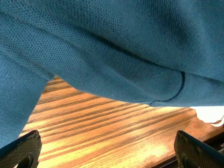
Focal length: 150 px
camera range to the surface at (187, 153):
8.2 cm.
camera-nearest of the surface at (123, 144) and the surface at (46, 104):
The surface at (46, 104).
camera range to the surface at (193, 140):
7.7 cm.
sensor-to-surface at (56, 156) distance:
15.1 cm.
